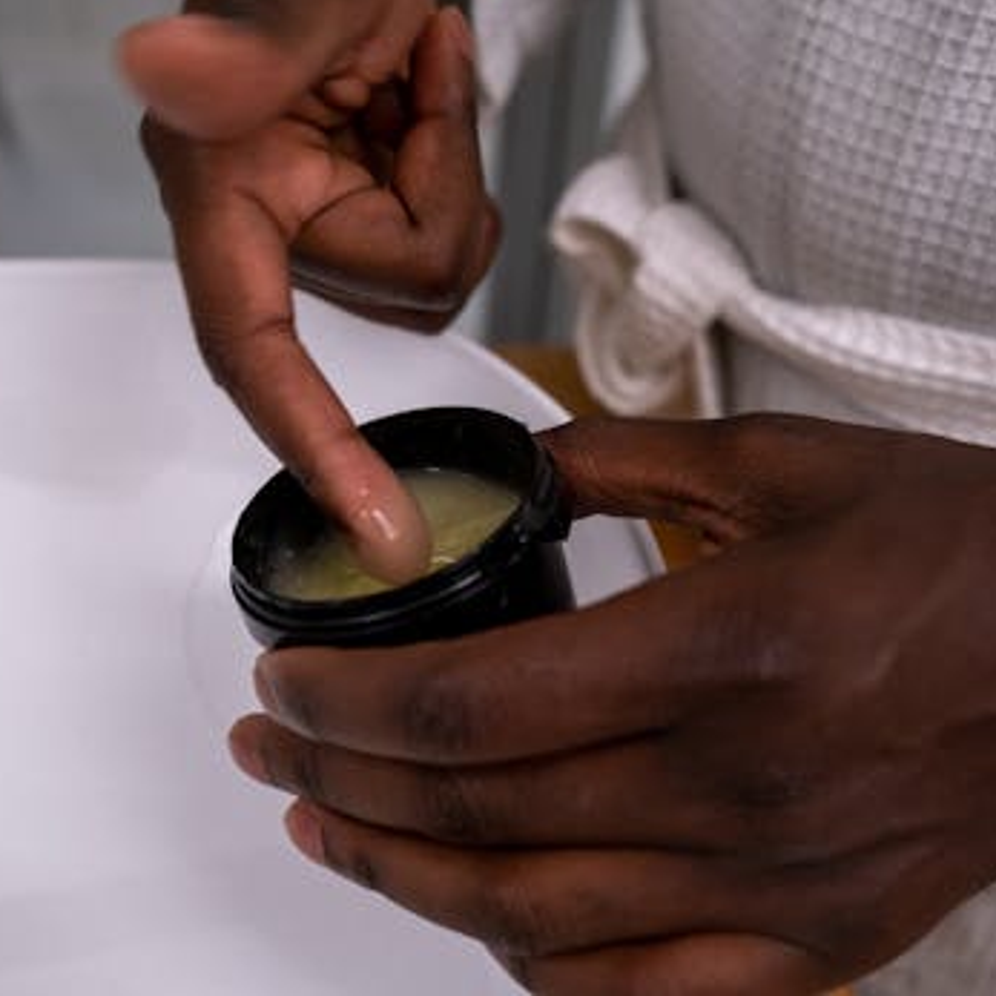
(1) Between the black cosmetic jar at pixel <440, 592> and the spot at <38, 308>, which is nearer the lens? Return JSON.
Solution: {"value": "black cosmetic jar at pixel <440, 592>"}
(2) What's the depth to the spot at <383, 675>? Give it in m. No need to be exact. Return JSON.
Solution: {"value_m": 0.37}
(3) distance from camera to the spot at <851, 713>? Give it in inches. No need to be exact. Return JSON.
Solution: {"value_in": 14}
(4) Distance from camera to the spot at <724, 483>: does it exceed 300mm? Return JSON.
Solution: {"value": true}
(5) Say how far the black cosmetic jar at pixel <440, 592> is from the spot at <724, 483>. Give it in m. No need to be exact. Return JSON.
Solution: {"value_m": 0.06}
